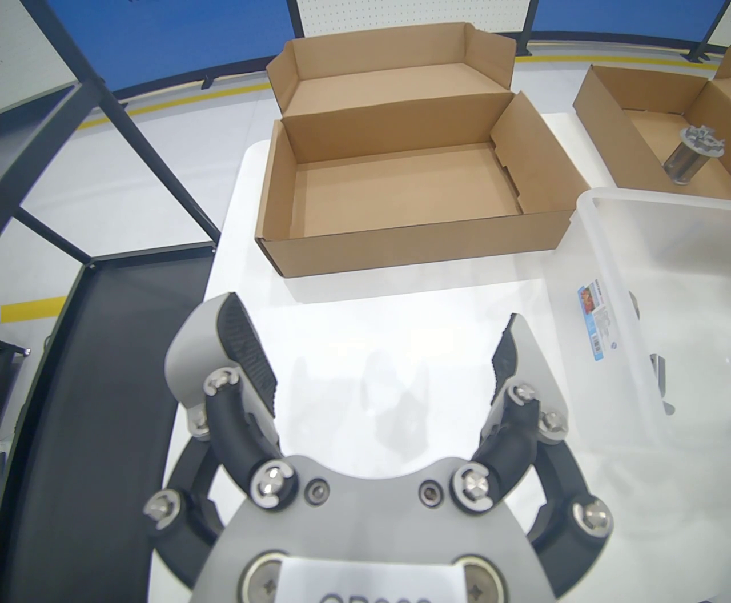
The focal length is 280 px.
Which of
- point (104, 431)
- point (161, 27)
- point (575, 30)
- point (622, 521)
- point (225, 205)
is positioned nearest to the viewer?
point (622, 521)

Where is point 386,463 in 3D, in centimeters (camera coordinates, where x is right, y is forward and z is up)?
(1.9, 22.2, -13.1)

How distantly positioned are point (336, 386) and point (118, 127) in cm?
46.9

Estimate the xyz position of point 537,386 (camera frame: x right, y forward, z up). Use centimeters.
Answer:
(5.7, 8.8, -2.7)

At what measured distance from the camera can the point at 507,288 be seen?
28.0cm

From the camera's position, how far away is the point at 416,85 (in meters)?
0.385

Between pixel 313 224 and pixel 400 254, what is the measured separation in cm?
12.6

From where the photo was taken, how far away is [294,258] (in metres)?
0.273

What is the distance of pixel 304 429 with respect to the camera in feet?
0.782

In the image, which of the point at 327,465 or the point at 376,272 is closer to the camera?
the point at 327,465

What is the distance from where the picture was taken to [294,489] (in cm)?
6.1

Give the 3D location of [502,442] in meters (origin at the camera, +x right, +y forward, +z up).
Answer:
(0.037, 0.071, -0.037)

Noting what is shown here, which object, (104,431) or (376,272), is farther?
(104,431)

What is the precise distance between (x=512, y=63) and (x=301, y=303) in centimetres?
41.6

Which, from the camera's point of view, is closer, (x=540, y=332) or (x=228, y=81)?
(x=540, y=332)

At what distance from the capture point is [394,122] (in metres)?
0.358

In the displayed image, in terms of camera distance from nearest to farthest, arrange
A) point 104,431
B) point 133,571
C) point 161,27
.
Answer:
point 133,571
point 104,431
point 161,27

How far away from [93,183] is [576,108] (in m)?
1.889

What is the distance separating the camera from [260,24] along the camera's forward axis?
132.3 centimetres

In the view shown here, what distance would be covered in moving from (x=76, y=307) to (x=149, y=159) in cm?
40.0

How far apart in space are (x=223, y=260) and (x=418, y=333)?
0.799ft

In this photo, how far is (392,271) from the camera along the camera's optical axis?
29.9 centimetres

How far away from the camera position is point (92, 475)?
1.287ft
